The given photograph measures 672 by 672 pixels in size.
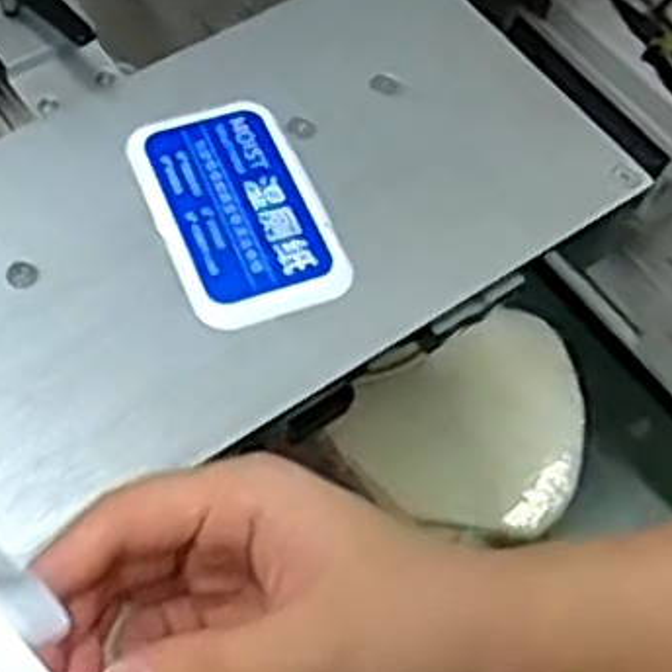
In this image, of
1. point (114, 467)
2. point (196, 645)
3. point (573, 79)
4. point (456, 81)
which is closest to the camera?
point (196, 645)

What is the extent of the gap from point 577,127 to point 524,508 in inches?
28.18

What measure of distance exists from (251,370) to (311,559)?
19.1 centimetres

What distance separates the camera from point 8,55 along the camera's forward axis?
0.57 meters

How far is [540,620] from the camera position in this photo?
1.175ft

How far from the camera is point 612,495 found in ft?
5.10

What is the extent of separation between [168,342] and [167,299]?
0.02 m

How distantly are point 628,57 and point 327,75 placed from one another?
683 millimetres

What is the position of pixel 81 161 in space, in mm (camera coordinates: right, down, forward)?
(-115, -79, 545)

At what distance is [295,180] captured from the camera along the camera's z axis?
21.93 inches

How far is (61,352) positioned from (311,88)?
18.1cm

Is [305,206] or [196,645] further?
[305,206]

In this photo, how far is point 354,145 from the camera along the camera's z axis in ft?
1.89

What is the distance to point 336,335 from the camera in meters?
0.53

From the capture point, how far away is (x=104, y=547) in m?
0.33

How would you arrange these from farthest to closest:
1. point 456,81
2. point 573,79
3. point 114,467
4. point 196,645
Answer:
1. point 573,79
2. point 456,81
3. point 114,467
4. point 196,645

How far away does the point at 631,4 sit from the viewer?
1208 mm

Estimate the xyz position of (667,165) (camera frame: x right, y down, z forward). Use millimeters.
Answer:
(308, -163, 1198)

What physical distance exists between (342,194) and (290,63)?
76 mm

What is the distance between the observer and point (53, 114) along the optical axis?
0.56 m

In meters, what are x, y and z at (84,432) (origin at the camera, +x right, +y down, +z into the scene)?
(-0.100, 0.039, 0.491)

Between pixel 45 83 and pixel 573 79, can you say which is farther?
pixel 573 79

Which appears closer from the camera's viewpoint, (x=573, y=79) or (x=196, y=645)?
(x=196, y=645)
